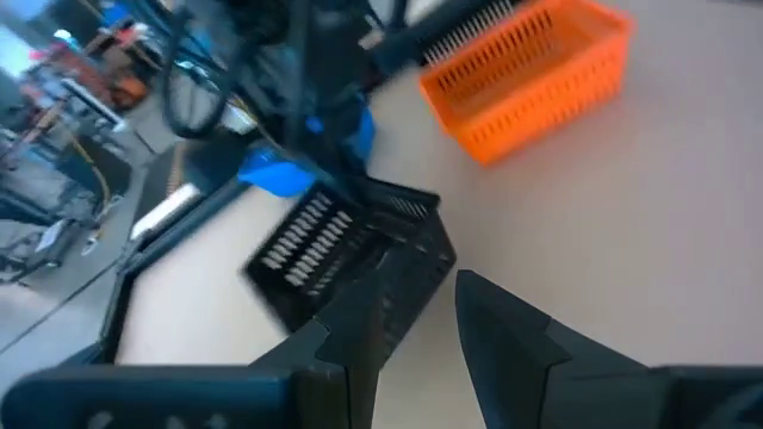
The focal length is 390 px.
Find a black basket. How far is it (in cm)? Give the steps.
Pixel: (337, 243)
Edges: (291, 212), (423, 306)
Span in the image = sqrt((423 - 291)**2 + (306 - 212)**2) = 162 px
True span ~ 12.6 cm
Depth = focal length * true span / span in the image = 390 * 12.6 / 162 = 30.3 cm
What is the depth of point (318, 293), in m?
0.328
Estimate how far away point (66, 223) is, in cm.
344.1
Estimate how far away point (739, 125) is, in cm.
25.1
